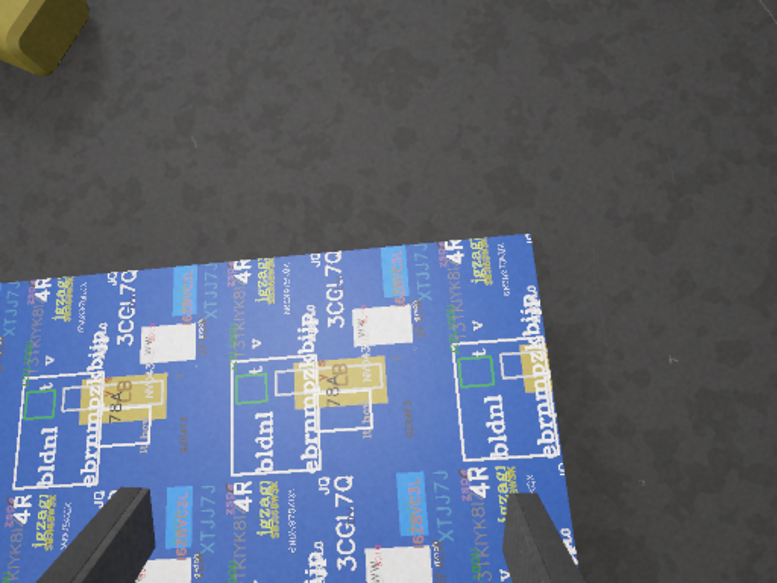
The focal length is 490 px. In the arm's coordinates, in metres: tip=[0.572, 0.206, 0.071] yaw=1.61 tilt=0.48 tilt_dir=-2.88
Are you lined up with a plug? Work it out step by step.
Plug: pixel (40, 32)
Spot straight below the gripper: (351, 495)
Error right in the image ≈ -0.139 m
Error up in the image ≈ 0.175 m
Image right, in the arm's axes = (cos(yaw), sin(yaw)) = (cos(1.61), sin(1.61)) = (-0.039, 0.999)
Image up, in the arm's axes = (-sin(yaw), cos(yaw)) = (-0.999, -0.039)
Move = error right · image right + error up · image up = -0.139 · (-0.039, 0.999) + 0.175 · (-0.999, -0.039) = (-0.169, -0.146) m
Target = tip + move = (0.572, 0.206) + (-0.169, -0.146) = (0.403, 0.060) m
Distance to move = √((-0.169)² + (-0.146)²) = 0.223 m
Lined up (within 0.02 m)? 0.223 ≥ 0.02, so no
